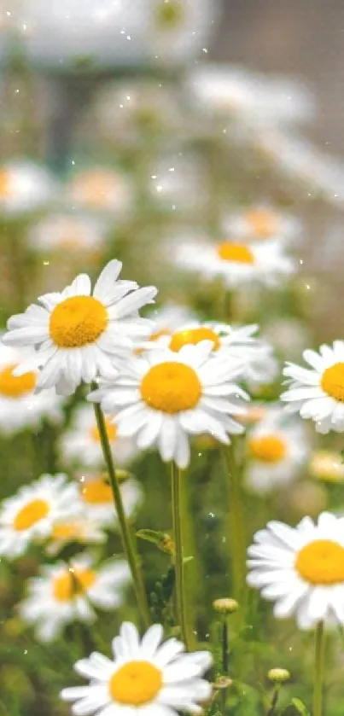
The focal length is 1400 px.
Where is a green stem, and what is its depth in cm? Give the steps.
Position in the image: (122, 517)
Endpoints: (91, 386), (146, 626)
Apparent span = √((146 - 91)² + (626 - 386)²) = 246 px
Physical span ≈ 8.5 cm
Distance from the camera = focal length × physical span / apparent span = 1400 × 8.5 / 246 = 48.4 cm
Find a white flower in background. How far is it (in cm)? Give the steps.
Position in the image: (175, 398)
Endpoints: (91, 398), (243, 392)
Apparent span = √((243 - 91)² + (398 - 392)²) = 152 px
Physical span ≈ 5.0 cm
Distance from the camera = focal length × physical span / apparent span = 1400 × 5.0 / 152 = 46.1 cm
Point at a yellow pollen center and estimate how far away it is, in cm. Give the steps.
Position in the image: (171, 387)
Endpoints: (140, 386), (201, 389)
Apparent span = √((201 - 140)² + (389 - 386)²) = 61 px
Physical span ≈ 2.0 cm
Distance from the camera = focal length × physical span / apparent span = 1400 × 2.0 / 61 = 45.9 cm
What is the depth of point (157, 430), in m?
0.451
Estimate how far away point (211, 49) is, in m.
0.707
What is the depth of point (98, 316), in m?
0.475
